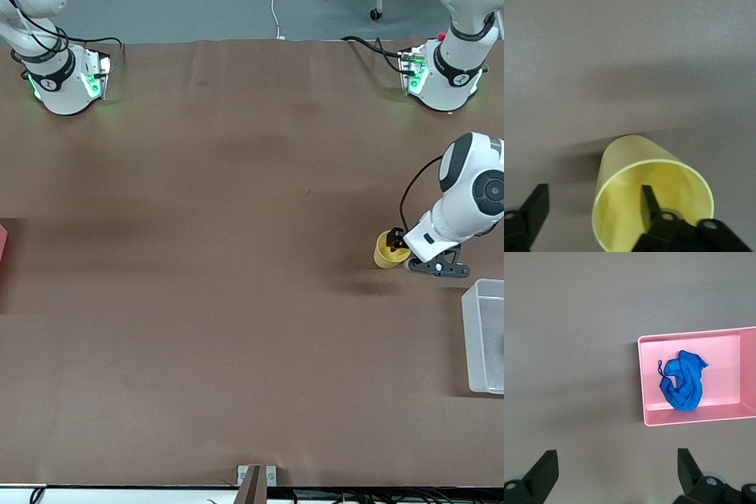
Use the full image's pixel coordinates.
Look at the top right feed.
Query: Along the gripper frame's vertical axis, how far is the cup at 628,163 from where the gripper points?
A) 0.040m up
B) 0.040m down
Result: A
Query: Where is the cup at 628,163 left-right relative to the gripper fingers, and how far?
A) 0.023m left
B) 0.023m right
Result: B
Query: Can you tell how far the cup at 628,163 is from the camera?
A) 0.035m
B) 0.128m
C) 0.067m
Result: B
